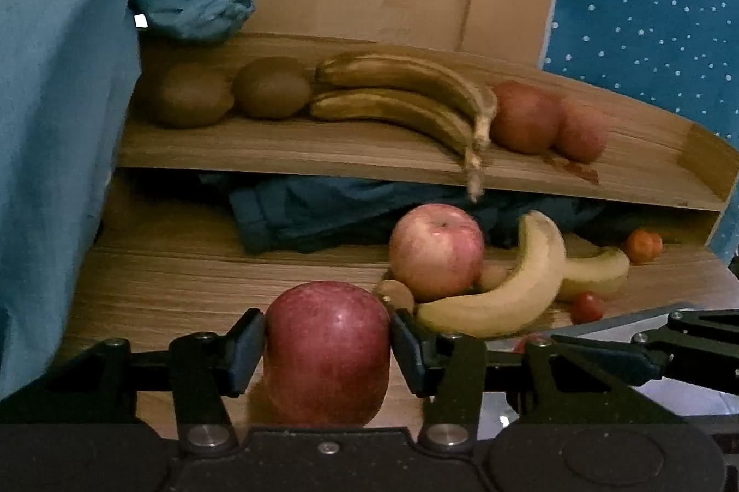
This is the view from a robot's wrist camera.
If something struck the yellow banana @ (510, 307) on its right as seen in the photo, would the yellow banana move toward the middle or the edge of the frame?
The middle
Which side of the image centre is crowded by the yellow banana, right or left?
Right
